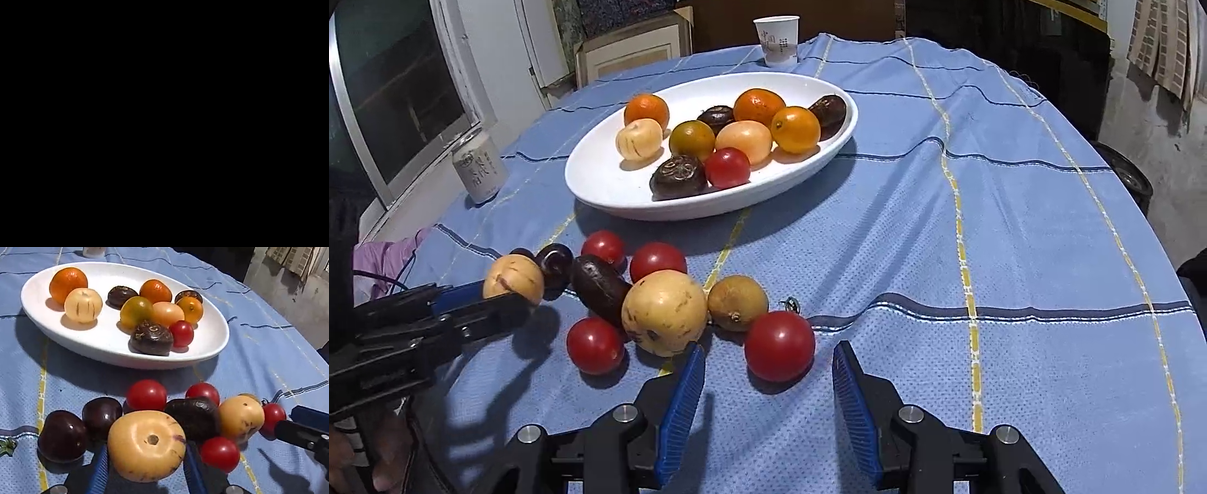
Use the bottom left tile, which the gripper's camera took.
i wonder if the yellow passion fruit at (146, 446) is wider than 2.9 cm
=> yes
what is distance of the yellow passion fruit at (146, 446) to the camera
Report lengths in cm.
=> 11 cm
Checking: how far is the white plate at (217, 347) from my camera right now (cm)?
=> 22 cm
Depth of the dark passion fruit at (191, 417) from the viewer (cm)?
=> 16 cm
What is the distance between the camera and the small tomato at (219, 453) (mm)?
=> 146 mm
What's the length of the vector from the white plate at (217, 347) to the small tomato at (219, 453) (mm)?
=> 117 mm
